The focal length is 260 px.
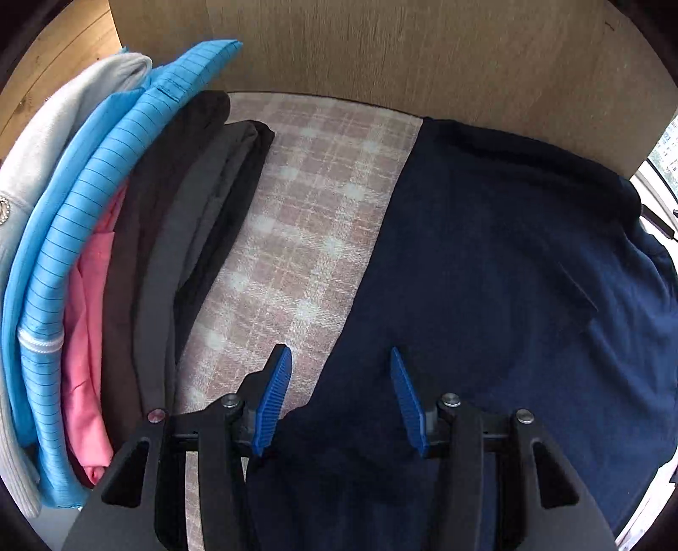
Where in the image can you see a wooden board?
[403, 55]

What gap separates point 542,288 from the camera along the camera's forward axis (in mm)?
122

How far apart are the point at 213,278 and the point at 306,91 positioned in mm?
170

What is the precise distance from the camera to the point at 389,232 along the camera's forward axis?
0.142 metres

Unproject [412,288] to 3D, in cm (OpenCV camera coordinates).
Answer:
(3.8, 0.4, 13.4)

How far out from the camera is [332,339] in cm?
13.2

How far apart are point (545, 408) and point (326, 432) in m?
0.130

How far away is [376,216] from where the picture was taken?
0.145 meters

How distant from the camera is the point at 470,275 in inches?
5.14

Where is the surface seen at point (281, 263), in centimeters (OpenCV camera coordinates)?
(-3.3, -1.0, 14.4)

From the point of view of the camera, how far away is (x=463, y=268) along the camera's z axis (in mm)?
132

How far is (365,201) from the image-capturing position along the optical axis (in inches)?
5.80

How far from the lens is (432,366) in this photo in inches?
4.87

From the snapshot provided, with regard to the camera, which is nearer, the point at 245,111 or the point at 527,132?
the point at 527,132

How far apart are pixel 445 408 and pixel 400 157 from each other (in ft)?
0.481

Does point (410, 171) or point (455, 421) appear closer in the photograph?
point (455, 421)

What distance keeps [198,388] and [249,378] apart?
71 millimetres

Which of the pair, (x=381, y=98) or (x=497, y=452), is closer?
(x=497, y=452)
